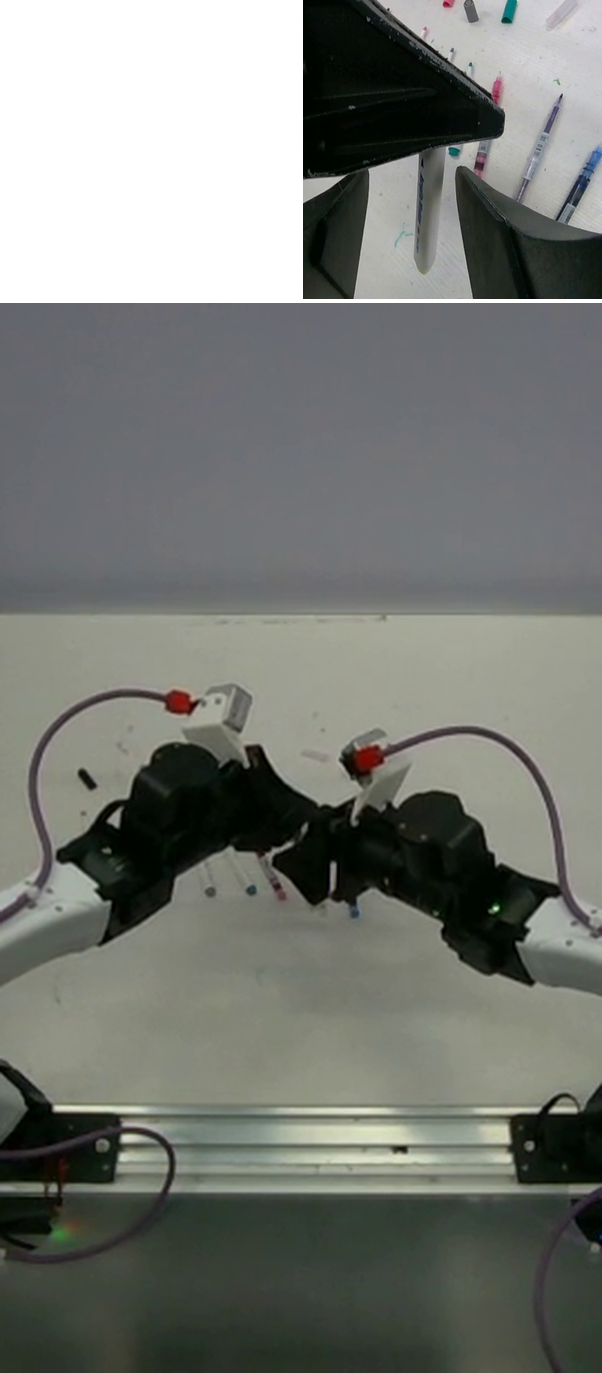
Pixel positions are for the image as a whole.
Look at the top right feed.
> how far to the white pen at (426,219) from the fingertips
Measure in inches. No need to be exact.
1 inch
